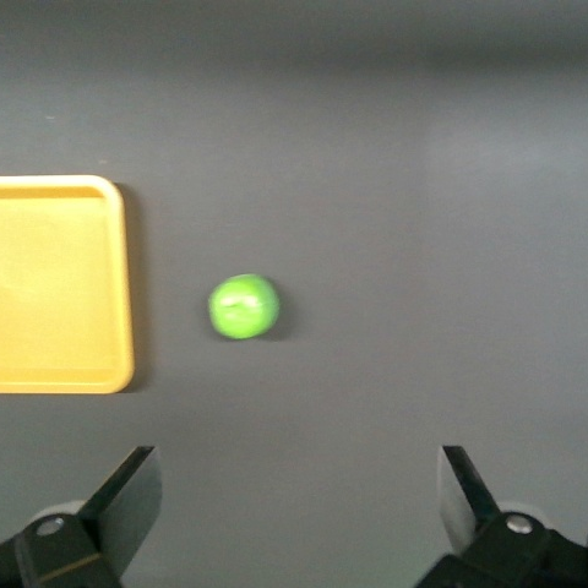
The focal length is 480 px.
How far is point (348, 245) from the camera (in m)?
0.578
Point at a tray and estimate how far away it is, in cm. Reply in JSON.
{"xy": [28, 306], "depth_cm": 59.7}
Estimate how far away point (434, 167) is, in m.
0.564
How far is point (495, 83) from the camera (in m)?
0.550
